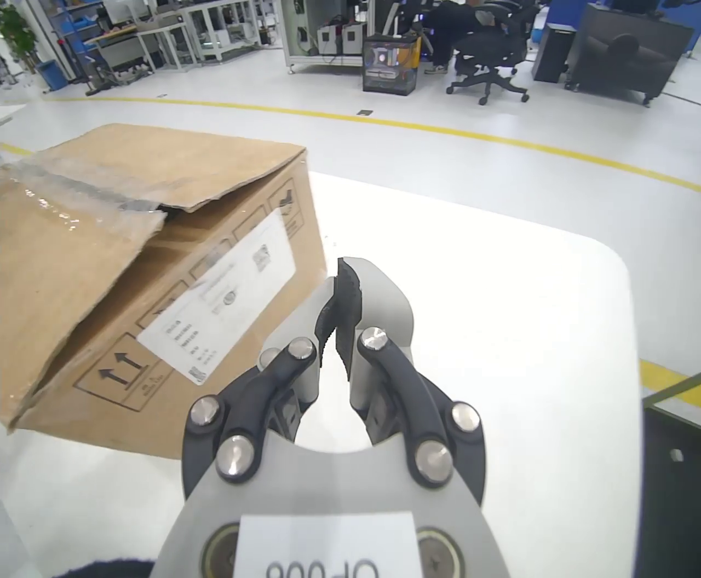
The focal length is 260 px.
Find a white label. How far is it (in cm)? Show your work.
Position in the image: (208, 319)
Opposite edges: (167, 363), (288, 241)
Apparent span = √((288 - 167)² + (363 - 241)²) = 172 px
Physical span ≈ 12.9 cm
Depth = focal length · physical span / apparent span = 260 · 12.9 / 172 = 19.5 cm
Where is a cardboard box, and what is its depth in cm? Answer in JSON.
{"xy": [93, 259], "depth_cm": 13.6}
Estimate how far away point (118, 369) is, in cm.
13.8
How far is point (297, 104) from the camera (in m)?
2.377
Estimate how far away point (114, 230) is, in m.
0.147
